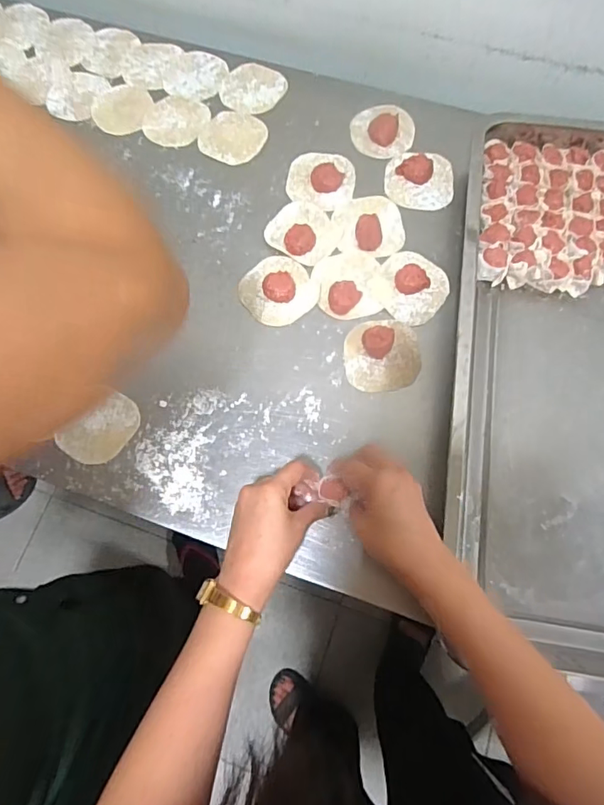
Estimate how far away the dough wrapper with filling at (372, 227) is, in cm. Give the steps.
Edge pixels: (334, 227), (403, 227)
Actual size ~ 8.1 cm
Size in the image = 403 - 334 = 69 px
Focal length ~ 500 px
Depth = focal length * actual size / size in the image = 500 * 8.1 / 69 = 58.7 cm
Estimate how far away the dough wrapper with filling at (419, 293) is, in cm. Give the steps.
Edge pixels: (414, 252), (414, 327)
Actual size ~ 8.4 cm
Size in the image = 327 - 252 = 75 px
Depth = focal length * actual size / size in the image = 500 * 8.4 / 75 = 56.0 cm
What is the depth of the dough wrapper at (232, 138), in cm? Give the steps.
Edge pixels: (197, 138), (267, 138)
Actual size ~ 9.0 cm
Size in the image = 267 - 197 = 70 px
Depth = focal length * actual size / size in the image = 500 * 9.0 / 70 = 64.3 cm
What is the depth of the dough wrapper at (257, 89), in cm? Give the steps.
Edge pixels: (219, 88), (287, 88)
Actual size ~ 9.1 cm
Size in the image = 287 - 219 = 68 px
Depth = focal length * actual size / size in the image = 500 * 9.1 / 68 = 66.9 cm
